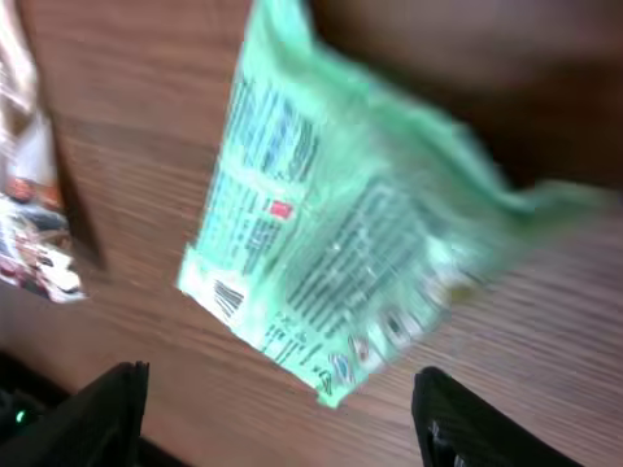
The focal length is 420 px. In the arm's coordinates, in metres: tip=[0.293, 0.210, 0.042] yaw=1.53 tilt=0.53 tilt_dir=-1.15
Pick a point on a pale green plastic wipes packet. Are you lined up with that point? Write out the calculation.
Pale green plastic wipes packet: pixel (367, 221)
Going straight down, the gripper lands at: (333, 299)
Offset right in the image: about 0.006 m
Offset up in the image: about 0.029 m
Image right, in the arm's axes = (cos(yaw), sin(yaw)) = (cos(1.53), sin(1.53)) = (0.041, 0.999)
Image up, in the arm's axes = (-sin(yaw), cos(yaw)) = (-0.999, 0.041)
Move = offset right * image right + offset up * image up = 0.006 * (0.041, 0.999) + 0.029 * (-0.999, 0.041) = (-0.029, 0.007) m
Goal = tip + move = (0.293, 0.210) + (-0.029, 0.007) = (0.264, 0.217) m
Length of the move = sqrt((-0.029)^2 + 0.007^2) = 0.030 m
Lined up (within 0.02 m)? 0.030 >= 0.02, so no
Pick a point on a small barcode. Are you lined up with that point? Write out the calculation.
Small barcode: pixel (229, 299)
Going straight down, the gripper lands at: (333, 299)
Offset right in the image: about -0.041 m
Offset up in the image: about -0.026 m
Image right, in the arm's axes = (cos(yaw), sin(yaw)) = (cos(1.53), sin(1.53)) = (0.041, 0.999)
Image up, in the arm's axes = (-sin(yaw), cos(yaw)) = (-0.999, 0.041)
Move = offset right * image right + offset up * image up = -0.041 * (0.041, 0.999) + (-0.026) * (-0.999, 0.041) = (0.024, -0.042) m
Goal = tip + move = (0.293, 0.210) + (0.024, -0.042) = (0.317, 0.168) m
Length of the move = sqrt(0.024^2 + (-0.042)^2) = 0.048 m
Lined up (within 0.02 m)? 0.048 >= 0.02, so no
